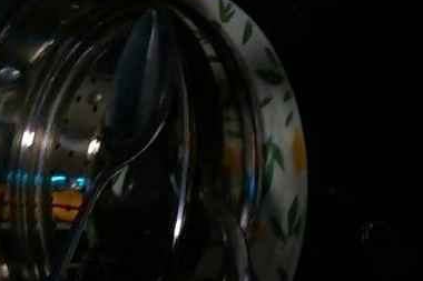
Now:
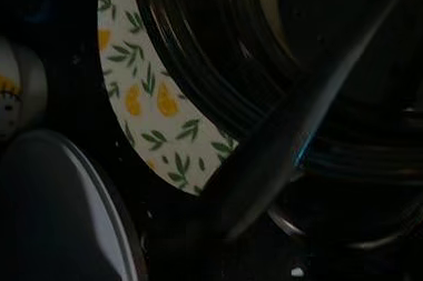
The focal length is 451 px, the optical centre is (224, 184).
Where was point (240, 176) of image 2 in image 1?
moved
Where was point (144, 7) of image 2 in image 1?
moved
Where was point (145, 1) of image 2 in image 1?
moved
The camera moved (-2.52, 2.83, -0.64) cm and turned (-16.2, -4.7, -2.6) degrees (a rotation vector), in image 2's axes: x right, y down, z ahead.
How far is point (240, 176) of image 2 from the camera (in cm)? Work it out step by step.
Same point in image 1: it moved, so can't triangulate
Estimated depth ≈ 10.8 cm
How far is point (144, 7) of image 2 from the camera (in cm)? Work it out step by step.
Same point in image 1: it moved, so can't triangulate
Estimated depth ≈ 17.0 cm
